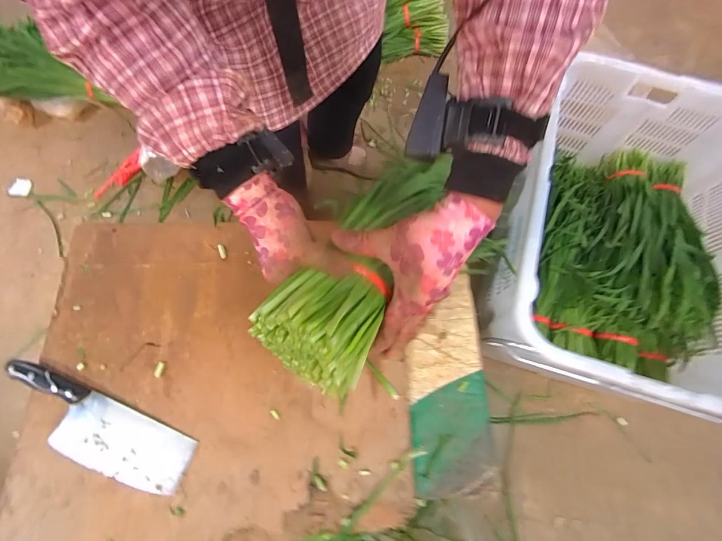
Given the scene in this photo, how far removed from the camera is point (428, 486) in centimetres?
46.7

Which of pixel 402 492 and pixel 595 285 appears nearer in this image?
pixel 402 492

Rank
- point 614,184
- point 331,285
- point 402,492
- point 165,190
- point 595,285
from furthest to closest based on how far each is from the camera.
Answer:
point 165,190, point 614,184, point 595,285, point 402,492, point 331,285

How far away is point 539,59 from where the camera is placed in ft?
0.787

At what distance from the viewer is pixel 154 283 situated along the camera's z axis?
546mm

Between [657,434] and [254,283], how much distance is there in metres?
1.039

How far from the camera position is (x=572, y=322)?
745 mm

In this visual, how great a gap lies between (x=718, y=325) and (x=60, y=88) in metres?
1.800

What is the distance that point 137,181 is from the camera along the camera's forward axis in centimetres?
102.3

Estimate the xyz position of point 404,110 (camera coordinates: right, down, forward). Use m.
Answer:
(0.140, -0.522, 1.131)

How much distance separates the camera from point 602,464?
0.830 meters

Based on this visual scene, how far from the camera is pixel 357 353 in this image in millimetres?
292

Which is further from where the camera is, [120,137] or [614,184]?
[120,137]

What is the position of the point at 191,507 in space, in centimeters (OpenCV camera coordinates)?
(-21.5, 30.0, 44.5)

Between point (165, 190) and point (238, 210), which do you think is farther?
point (165, 190)

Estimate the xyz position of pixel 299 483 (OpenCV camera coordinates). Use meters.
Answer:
(-0.079, 0.275, 0.456)

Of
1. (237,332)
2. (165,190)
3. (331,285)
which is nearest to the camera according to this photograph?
(331,285)

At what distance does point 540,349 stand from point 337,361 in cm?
39.1

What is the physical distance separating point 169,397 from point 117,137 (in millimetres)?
970

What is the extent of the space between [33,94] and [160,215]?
576 mm

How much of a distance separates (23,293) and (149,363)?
27.60 inches

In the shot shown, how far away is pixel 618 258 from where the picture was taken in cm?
71.9

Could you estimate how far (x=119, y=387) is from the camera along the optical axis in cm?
48.7
